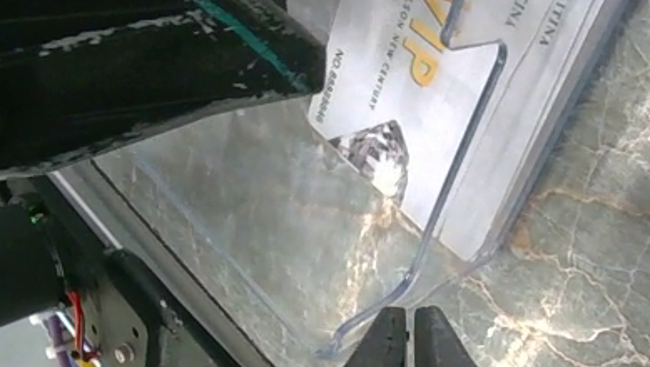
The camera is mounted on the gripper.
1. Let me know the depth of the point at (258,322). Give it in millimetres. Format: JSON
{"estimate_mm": 304}
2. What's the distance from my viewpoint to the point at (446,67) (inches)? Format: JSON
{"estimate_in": 7.1}
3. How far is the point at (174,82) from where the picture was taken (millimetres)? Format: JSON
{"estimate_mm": 163}
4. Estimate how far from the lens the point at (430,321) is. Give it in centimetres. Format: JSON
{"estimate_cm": 12.8}
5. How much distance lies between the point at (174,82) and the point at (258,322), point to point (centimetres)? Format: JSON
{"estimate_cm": 16.2}
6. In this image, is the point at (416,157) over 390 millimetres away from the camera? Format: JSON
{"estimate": false}
